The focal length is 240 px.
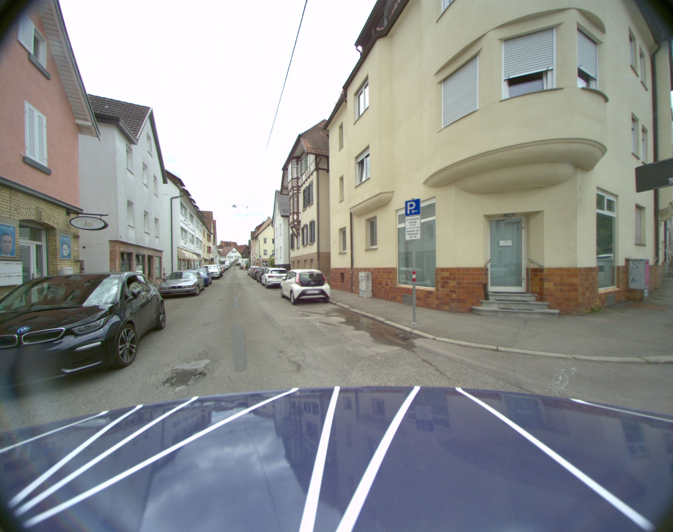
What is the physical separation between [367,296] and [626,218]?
919 centimetres

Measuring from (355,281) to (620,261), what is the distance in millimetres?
9403

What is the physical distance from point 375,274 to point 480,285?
4.56 m

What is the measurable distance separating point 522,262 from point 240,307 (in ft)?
32.3

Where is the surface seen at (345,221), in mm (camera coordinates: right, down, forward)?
(409, -2638, 13177)

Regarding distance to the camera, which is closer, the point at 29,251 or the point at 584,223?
the point at 584,223

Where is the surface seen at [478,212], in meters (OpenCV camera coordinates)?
(3.82, -1.52, 6.42)

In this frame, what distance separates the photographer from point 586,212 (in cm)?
607

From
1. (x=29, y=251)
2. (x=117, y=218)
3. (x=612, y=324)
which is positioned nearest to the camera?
(x=612, y=324)

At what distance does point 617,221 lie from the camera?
7.38 metres

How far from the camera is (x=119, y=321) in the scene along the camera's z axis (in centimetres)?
403

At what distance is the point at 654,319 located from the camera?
19.8 feet

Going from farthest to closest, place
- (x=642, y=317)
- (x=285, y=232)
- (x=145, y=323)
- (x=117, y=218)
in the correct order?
(x=285, y=232)
(x=117, y=218)
(x=642, y=317)
(x=145, y=323)

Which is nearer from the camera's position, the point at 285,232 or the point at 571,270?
the point at 571,270

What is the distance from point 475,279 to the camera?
642cm

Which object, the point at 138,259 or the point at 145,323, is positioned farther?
the point at 138,259

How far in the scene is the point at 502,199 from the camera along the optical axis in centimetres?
624

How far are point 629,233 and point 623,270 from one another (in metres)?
1.43

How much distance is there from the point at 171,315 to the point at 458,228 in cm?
1007

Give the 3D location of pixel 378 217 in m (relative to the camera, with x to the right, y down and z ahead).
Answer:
(1.72, -2.18, 10.12)

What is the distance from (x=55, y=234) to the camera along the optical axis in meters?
8.20

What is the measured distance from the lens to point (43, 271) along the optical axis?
8.13m

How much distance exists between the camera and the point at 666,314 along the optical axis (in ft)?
21.5
